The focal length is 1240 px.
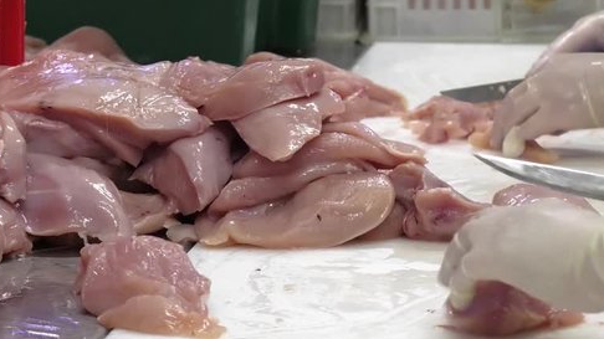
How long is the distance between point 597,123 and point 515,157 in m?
0.13

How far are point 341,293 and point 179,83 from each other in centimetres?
41

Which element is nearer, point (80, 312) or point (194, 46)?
point (80, 312)

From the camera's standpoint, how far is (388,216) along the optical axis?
57.8 inches

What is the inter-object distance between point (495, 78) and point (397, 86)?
0.65 ft

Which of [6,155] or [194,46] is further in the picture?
[194,46]

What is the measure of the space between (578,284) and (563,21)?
177 centimetres

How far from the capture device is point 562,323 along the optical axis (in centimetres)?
117

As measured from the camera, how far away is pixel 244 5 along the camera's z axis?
2034 mm

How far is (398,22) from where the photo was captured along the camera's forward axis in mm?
2774

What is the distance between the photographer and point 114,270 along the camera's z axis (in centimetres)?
123

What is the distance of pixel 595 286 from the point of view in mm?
1001

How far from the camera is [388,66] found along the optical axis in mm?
2514

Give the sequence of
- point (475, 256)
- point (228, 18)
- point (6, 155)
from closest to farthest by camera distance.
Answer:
point (475, 256) < point (6, 155) < point (228, 18)

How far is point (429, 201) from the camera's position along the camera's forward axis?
4.70ft

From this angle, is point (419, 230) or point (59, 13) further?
point (59, 13)

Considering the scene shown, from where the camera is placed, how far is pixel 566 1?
2672 mm

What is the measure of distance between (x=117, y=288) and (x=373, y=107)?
938 millimetres

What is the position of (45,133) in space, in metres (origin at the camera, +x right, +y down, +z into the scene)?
(-0.30, -0.04, 1.48)

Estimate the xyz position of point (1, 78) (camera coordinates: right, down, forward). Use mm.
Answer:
(-379, -115, 1577)

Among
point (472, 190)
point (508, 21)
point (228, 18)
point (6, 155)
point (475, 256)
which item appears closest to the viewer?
point (475, 256)

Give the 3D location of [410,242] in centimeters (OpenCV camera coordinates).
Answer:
(13, 9, 146)
